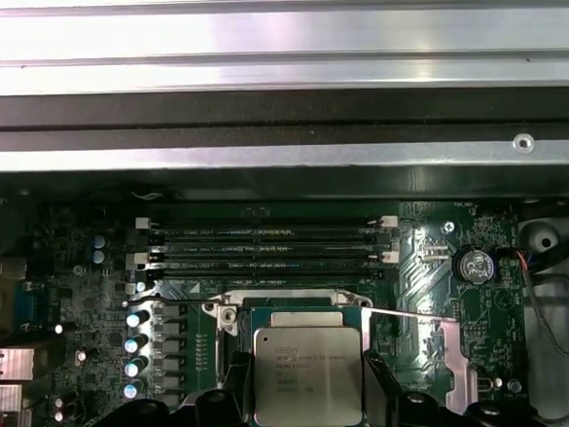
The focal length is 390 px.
Q1. checking depth order, the cpu or the spot at 71,299 nearer the camera?
A1. the cpu

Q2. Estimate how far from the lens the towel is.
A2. not in this picture

